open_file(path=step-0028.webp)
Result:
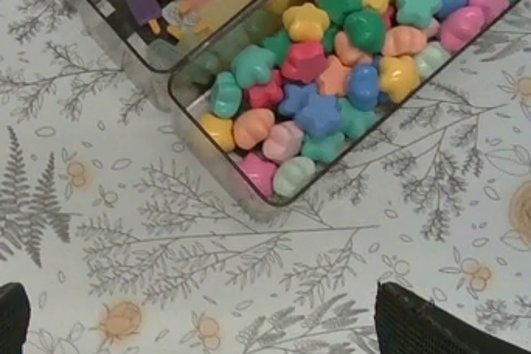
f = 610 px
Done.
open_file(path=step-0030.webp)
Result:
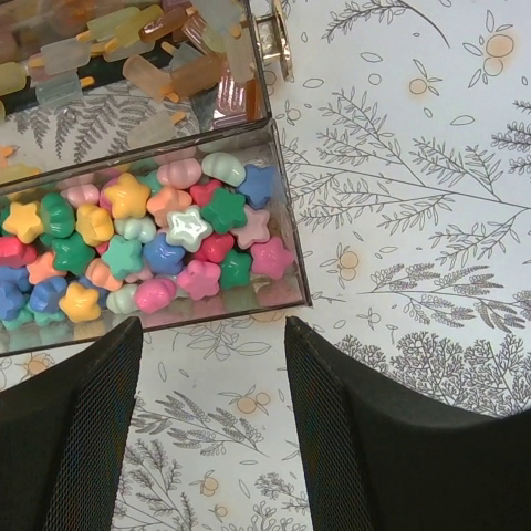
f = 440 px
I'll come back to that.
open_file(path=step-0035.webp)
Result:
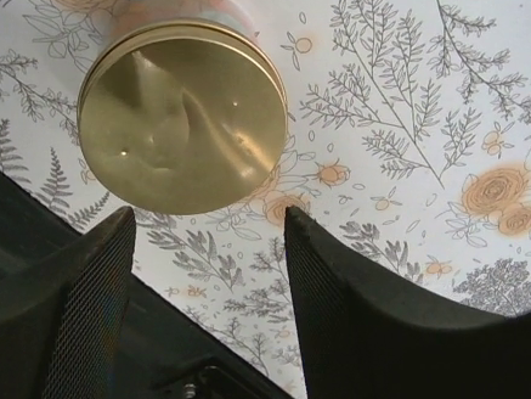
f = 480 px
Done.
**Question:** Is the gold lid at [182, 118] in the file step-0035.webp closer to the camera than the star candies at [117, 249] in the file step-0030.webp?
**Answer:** Yes.

